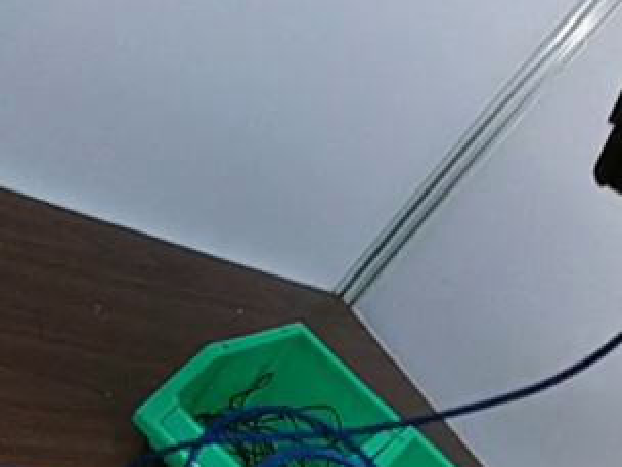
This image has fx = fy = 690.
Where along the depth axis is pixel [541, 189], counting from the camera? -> 88.0 cm.
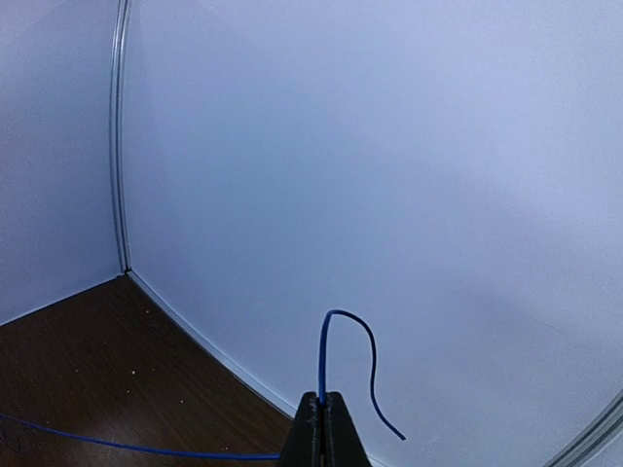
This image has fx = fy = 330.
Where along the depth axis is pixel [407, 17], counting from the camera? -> 32.2 cm.
